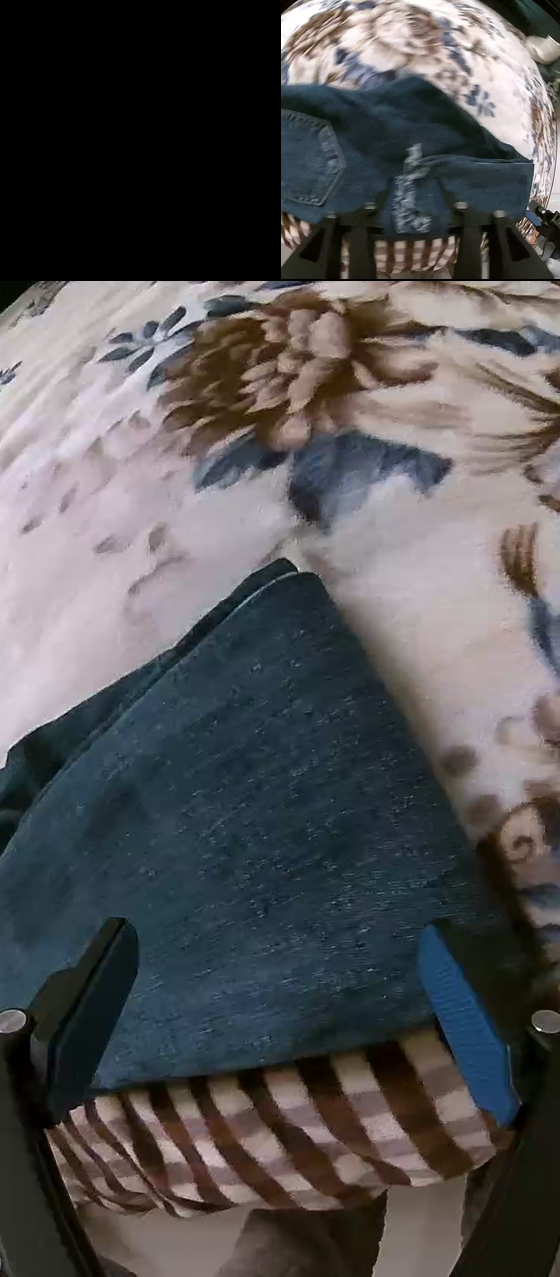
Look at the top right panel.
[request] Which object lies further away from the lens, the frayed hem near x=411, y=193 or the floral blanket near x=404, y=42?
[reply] floral blanket
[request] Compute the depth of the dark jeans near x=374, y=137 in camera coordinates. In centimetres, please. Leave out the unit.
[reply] 13.1
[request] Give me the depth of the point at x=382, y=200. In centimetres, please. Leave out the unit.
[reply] 8.3
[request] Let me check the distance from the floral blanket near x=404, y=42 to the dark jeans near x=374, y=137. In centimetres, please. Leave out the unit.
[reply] 15.9
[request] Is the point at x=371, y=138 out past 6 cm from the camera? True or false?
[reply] true
